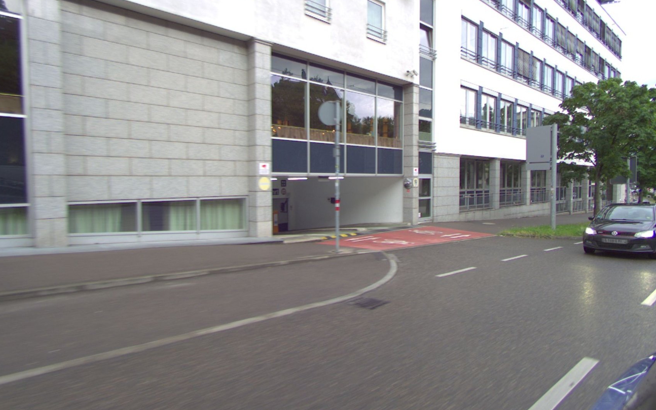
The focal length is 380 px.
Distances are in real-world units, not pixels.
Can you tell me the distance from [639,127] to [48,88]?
20681mm

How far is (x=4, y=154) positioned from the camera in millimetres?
8108

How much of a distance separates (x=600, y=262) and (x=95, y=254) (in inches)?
444

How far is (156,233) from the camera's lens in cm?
1046

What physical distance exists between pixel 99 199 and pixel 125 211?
0.96 m

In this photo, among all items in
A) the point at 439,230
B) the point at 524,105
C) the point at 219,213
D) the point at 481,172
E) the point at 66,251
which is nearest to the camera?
the point at 66,251

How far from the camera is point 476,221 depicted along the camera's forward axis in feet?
65.1

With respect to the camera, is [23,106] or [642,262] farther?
[642,262]

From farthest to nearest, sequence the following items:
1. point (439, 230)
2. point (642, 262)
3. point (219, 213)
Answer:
1. point (439, 230)
2. point (219, 213)
3. point (642, 262)

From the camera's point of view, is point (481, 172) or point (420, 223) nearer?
point (420, 223)

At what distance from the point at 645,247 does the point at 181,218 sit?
12607 mm

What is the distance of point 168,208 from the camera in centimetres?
1106

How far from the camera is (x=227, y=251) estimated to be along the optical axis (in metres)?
8.81

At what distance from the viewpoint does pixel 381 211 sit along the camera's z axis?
63.7 ft

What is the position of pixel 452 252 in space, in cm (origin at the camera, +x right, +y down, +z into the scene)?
(338, 124, 1054)

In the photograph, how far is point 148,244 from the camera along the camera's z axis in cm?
924

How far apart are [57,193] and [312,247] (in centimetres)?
619

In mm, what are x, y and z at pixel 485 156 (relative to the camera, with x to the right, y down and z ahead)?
(10138, -3018, 25036)

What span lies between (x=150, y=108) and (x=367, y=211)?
40.7ft

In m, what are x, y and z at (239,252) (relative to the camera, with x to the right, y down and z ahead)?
(-2.04, 1.04, 8.78)

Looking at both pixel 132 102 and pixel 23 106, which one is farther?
pixel 132 102

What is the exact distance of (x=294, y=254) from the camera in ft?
29.2

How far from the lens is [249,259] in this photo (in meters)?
7.94
